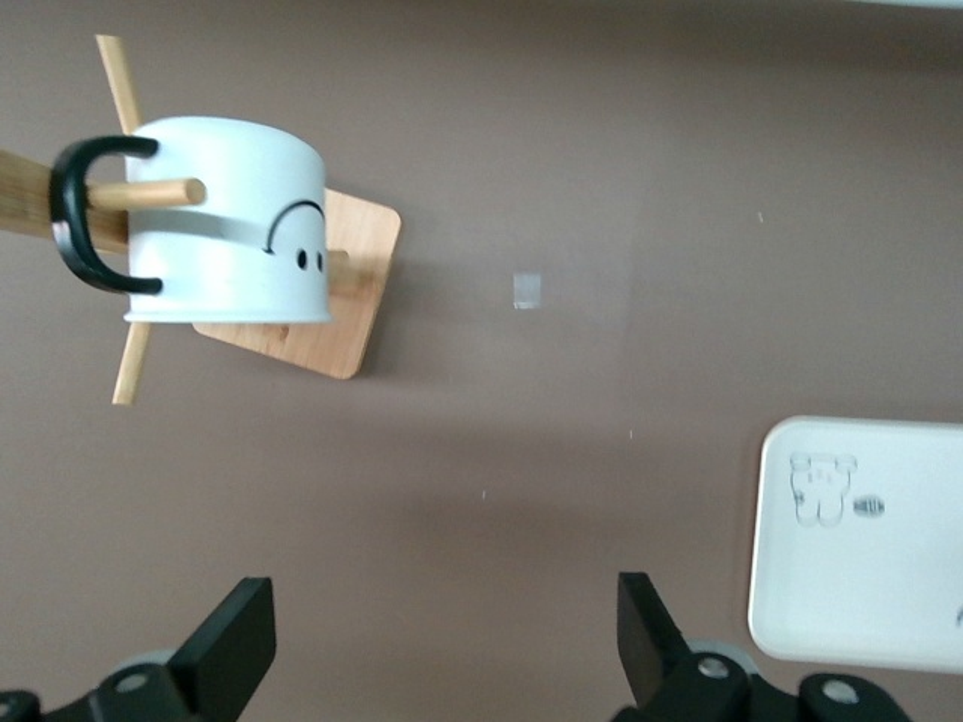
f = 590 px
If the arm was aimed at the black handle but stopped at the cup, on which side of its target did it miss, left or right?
right

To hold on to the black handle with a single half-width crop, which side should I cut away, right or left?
right

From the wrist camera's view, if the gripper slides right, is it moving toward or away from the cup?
away from

